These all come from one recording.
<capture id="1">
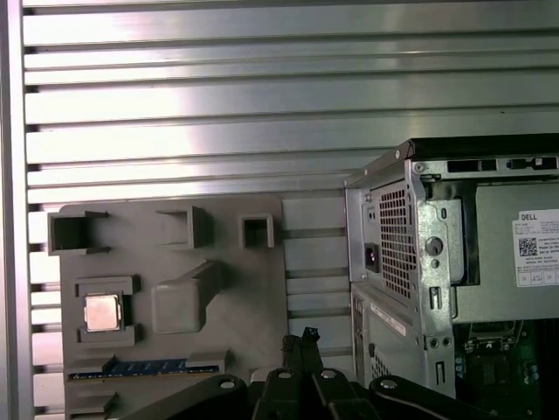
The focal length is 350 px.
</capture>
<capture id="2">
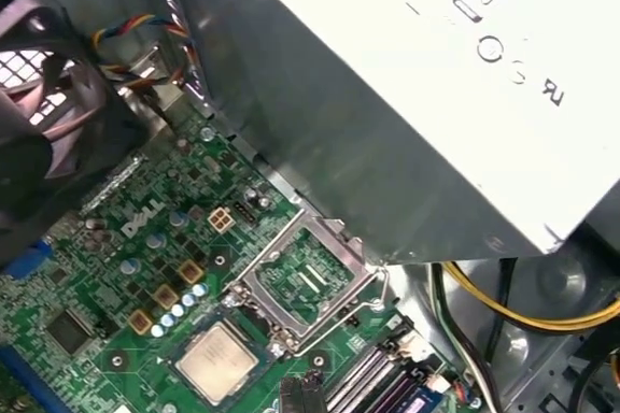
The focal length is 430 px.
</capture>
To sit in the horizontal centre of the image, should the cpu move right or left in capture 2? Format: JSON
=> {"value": "right"}
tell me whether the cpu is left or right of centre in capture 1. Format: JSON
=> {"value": "left"}
